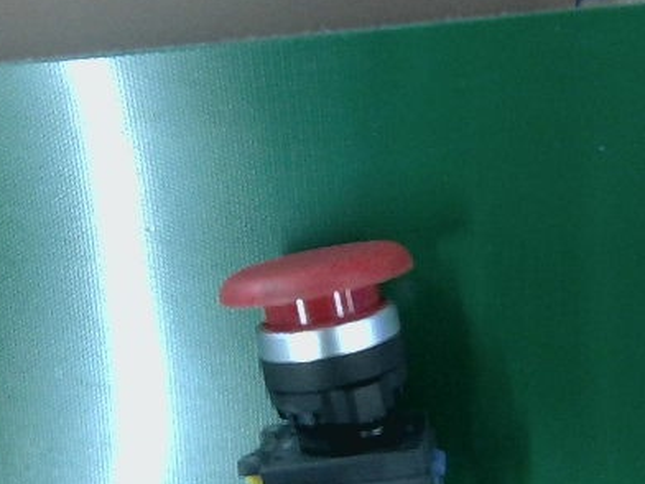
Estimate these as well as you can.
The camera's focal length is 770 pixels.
### does the surface at (117, 232) exceed 80 mm in distance from the camera
(yes/no)
Yes

### Depth of the surface at (109, 18) from the viewer?
253 mm

### Estimate the distance from the camera to the surface at (631, 66).
159 mm

### How much distance separates the camera from the surface at (285, 84)?
173 mm

### How far from the surface at (382, 196) is the surface at (285, 84)?
33 mm

### Judging from the image, how far is the surface at (109, 18) from the surface at (631, 66)?
166 mm

